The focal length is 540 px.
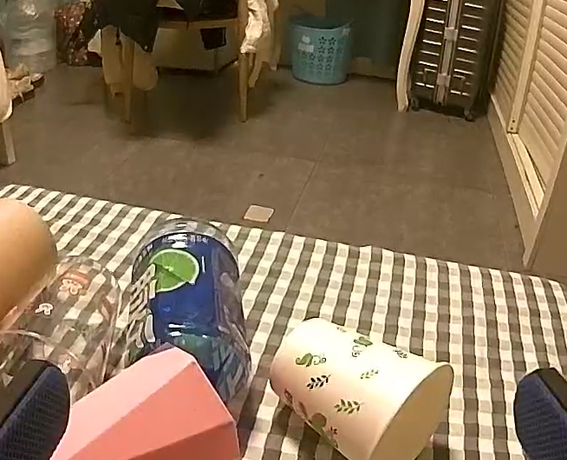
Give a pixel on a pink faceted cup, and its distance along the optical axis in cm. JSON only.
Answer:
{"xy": [144, 437], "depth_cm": 21.4}

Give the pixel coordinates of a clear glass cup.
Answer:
(53,333)

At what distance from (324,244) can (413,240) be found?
100.0 centimetres

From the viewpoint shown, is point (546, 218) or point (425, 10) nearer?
point (546, 218)

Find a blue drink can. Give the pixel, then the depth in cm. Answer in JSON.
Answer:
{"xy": [192, 307], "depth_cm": 27.2}

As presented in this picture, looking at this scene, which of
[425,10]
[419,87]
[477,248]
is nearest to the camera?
[477,248]

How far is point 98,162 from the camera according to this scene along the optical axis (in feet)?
5.42

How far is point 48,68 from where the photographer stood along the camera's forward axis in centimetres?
245.8

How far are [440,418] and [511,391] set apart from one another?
0.233ft

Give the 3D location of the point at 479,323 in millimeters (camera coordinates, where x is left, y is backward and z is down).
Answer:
(-140, -362, 68)

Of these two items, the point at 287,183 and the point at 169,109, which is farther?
the point at 169,109

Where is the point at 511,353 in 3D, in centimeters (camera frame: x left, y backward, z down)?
(-15.6, -33.6, 8.5)

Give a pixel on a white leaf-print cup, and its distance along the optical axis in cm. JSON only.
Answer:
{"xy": [365, 398], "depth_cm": 23.4}

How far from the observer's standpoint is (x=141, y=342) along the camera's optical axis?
0.26 m

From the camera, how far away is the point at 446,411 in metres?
0.29

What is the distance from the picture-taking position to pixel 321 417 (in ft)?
0.82

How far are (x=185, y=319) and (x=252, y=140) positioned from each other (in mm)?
1625

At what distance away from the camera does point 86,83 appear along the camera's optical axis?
2.33m

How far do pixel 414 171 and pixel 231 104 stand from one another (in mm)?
832

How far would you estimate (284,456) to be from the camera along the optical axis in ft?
0.87

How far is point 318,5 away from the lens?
2.48m
